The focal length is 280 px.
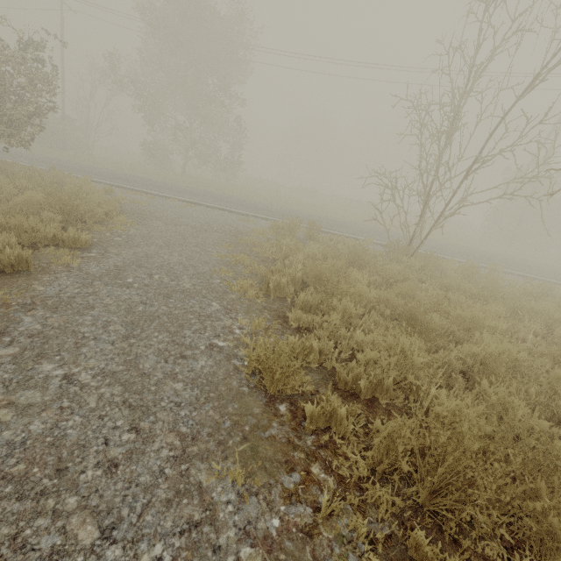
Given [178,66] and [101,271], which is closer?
[101,271]

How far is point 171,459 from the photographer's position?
2.08 meters

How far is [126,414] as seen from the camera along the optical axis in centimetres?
236

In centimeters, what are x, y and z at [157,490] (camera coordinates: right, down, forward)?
(-82, 140, 187)

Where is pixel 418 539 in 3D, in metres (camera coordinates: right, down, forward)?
(0.87, 1.64, 1.78)

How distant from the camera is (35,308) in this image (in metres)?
3.48

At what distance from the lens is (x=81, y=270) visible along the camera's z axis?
4734mm

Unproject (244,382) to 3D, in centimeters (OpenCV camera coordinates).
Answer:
(-39, 109, 298)

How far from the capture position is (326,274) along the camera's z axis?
5.21 meters

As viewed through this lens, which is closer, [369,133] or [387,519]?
[387,519]

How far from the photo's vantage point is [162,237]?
7.53 m

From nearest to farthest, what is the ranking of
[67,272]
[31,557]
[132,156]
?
[31,557]
[67,272]
[132,156]

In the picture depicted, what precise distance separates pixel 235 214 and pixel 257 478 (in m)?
11.5

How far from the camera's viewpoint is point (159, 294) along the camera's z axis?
449 cm

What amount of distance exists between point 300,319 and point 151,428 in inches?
102

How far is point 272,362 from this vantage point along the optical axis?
9.18 feet

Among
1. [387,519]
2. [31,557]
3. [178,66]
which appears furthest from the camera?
[178,66]

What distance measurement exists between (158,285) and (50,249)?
227 cm

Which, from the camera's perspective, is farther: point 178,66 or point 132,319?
point 178,66

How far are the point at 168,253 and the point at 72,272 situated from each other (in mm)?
2060

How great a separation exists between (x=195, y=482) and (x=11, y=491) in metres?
1.08

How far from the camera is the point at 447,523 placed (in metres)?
1.91

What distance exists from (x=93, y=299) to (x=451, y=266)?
948 cm
